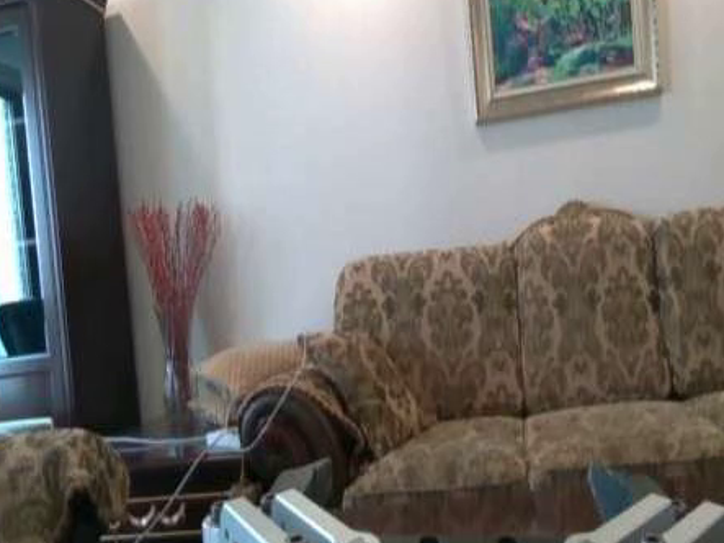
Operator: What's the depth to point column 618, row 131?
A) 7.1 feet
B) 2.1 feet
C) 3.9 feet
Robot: A)
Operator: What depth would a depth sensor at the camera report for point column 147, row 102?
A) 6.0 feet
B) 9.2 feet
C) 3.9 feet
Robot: B)
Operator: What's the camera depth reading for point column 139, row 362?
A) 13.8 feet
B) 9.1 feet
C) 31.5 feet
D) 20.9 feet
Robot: B)
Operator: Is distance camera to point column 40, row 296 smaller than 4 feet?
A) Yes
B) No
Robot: B)
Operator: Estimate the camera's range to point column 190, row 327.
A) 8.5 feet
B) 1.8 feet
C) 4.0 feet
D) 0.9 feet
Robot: A)
